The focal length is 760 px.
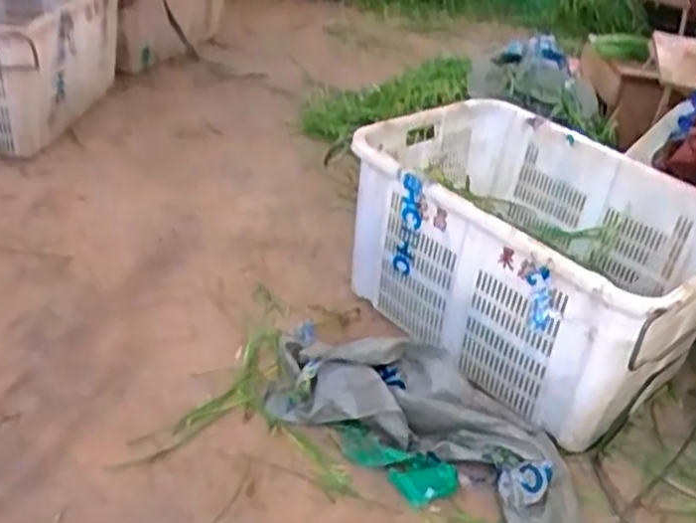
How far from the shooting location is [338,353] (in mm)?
1260

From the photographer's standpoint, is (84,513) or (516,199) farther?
(516,199)

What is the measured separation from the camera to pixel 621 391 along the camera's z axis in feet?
4.07

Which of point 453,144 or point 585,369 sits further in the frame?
point 453,144

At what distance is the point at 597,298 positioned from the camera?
1.12 meters

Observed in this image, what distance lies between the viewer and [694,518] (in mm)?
1246

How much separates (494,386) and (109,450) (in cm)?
67.2

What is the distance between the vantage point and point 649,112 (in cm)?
213.9

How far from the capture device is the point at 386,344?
1263 millimetres

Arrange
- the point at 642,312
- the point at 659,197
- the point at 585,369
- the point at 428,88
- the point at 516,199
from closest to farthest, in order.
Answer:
the point at 642,312, the point at 585,369, the point at 659,197, the point at 516,199, the point at 428,88

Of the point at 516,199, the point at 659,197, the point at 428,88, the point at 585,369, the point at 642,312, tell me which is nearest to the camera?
the point at 642,312

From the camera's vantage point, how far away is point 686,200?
1.46 meters

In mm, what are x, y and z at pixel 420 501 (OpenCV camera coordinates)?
(113, 373, 1182)

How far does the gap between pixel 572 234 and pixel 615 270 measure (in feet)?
0.38

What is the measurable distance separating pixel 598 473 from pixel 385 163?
2.114 feet

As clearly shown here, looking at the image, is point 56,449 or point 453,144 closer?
point 56,449

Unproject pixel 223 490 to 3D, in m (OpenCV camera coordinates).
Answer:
(-0.191, 0.353, 1.178)

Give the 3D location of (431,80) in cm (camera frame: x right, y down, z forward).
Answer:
(22.3, -48.5, 203.3)

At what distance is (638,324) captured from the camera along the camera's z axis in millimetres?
1125

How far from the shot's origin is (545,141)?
62.38 inches

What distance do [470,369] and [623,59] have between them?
1440 mm

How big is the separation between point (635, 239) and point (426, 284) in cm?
46.1

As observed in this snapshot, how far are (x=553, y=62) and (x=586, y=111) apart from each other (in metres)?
0.17
